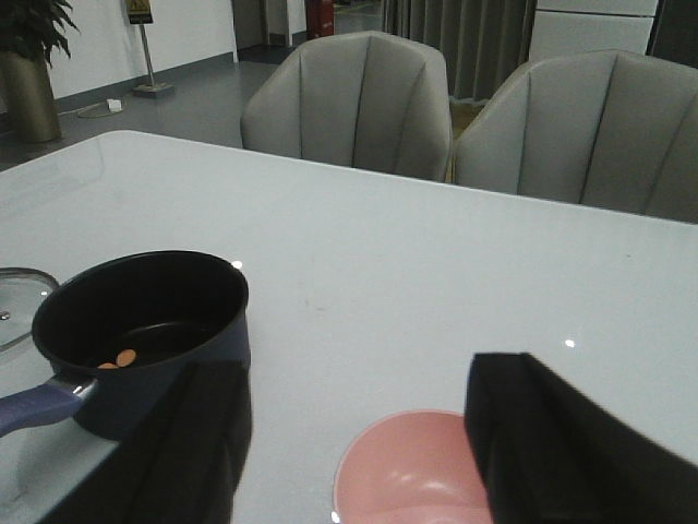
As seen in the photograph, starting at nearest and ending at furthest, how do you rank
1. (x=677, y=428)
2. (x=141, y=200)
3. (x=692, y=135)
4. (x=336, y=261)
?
(x=677, y=428), (x=336, y=261), (x=141, y=200), (x=692, y=135)

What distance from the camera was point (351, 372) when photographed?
1.657 ft

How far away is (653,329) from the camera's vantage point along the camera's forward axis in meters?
0.566

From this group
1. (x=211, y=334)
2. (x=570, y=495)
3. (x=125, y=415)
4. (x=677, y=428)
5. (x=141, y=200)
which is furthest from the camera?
(x=141, y=200)

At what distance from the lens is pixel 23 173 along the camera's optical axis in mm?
939

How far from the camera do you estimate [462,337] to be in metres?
0.552

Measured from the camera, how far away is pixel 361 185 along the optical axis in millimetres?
896

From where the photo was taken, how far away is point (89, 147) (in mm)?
1048

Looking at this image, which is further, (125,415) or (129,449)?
(125,415)

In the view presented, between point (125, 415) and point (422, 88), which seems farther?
point (422, 88)

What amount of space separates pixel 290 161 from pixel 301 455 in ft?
2.170

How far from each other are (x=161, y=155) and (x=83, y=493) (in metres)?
1.018

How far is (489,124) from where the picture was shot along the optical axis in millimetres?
1068

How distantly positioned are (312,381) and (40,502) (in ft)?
0.735

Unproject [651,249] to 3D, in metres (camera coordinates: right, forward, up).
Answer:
(0.403, 0.712, 0.000)

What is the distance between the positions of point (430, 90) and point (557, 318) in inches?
26.66

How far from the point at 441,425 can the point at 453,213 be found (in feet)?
1.540

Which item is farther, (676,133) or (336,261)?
(676,133)

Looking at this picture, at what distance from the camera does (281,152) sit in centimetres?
127.0

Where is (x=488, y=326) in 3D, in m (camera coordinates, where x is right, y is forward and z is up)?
(0.151, 0.568, -0.082)

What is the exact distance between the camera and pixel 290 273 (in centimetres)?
65.5

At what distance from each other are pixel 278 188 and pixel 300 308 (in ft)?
1.126

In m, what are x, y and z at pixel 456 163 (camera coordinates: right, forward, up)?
(0.222, 1.077, 0.173)
